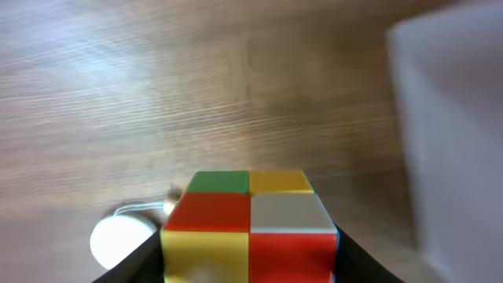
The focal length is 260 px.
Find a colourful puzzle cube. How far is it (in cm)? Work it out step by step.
Location: (248, 233)
Edges: (164, 226), (335, 226)
Apparent size = 335 - 164 = 171 px
Real size ≈ 4.8 cm
Depth = focal length × real size / apparent size = 260 × 4.8 / 171 = 7.3 cm
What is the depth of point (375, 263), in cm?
6.2
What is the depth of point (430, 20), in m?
0.152
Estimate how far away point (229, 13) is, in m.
0.147
